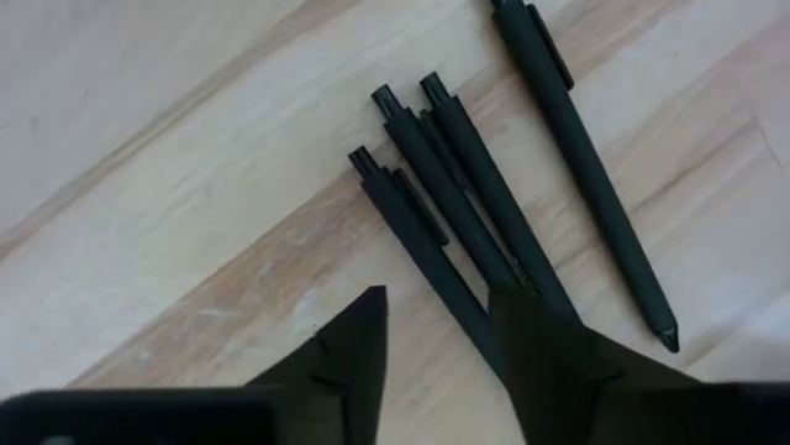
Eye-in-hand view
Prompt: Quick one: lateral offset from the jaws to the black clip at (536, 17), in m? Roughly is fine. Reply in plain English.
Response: The lateral move that lines the hand up with the black clip at (536, 17) is 0.03 metres right.

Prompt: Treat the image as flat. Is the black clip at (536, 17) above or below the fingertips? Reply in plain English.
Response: In the image, the black clip at (536, 17) is above the fingertips.

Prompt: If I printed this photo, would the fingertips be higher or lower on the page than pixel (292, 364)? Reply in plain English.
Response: The fingertips are higher in the photo.

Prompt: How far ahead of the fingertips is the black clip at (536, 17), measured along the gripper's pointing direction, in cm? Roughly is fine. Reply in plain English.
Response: The along-axis distance from the fingertips to the black clip at (536, 17) works out to 4 centimetres.

